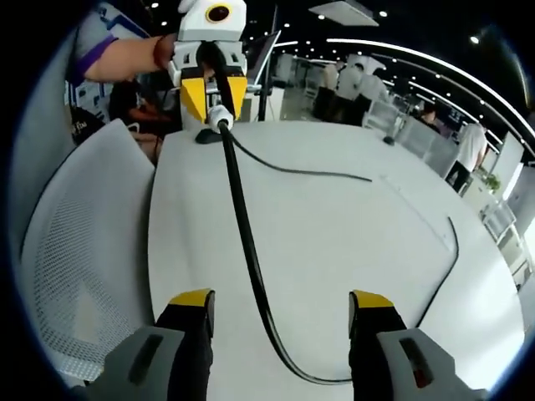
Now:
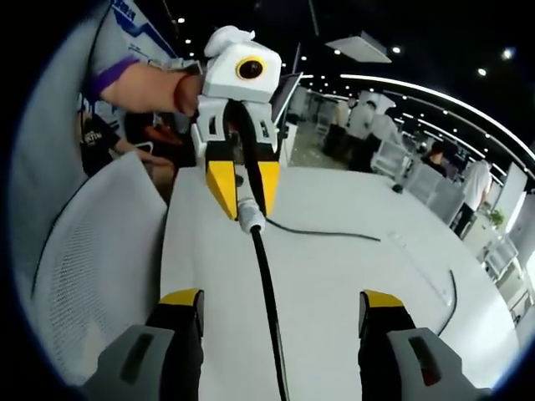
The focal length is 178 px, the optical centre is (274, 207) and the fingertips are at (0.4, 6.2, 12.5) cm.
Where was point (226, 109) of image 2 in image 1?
[199, 48]
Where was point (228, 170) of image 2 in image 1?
[199, 85]
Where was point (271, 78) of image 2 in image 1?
[237, 19]
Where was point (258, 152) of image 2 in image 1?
[228, 72]
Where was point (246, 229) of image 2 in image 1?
[214, 125]
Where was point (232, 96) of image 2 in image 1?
[205, 38]
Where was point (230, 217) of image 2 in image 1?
[200, 119]
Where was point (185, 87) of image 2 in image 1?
[163, 45]
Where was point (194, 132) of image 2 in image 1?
[170, 67]
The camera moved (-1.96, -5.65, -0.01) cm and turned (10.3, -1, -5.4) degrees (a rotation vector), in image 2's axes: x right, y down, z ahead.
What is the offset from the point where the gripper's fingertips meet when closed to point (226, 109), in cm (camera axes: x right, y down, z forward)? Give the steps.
Match in image 1: (199, 48)
Lens distortion: too large to triangulate
Depth by eye ~ 16.1 cm
Right of the camera ~ -5.1 cm
Down from the camera ~ -10.4 cm
Offset = (right, down, depth) - fingertips = (-5.1, -10.4, 16.1) - (0.4, 6.2, 12.5) = (-5.5, -16.6, 3.6) cm
If I closed now, would that point be between the fingertips? no
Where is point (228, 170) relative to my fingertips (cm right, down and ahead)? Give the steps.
Match in image 1: (199, 85)
Lens distortion: too large to triangulate
Depth by eye ~ 13.9 cm
Right of the camera ~ -3.7 cm
Down from the camera ~ -3.0 cm
Offset = (right, down, depth) - fingertips = (-3.7, -3.0, 13.9) - (0.4, 6.2, 12.5) = (-4.1, -9.2, 1.4) cm
If I closed now, would that point be between the fingertips? no
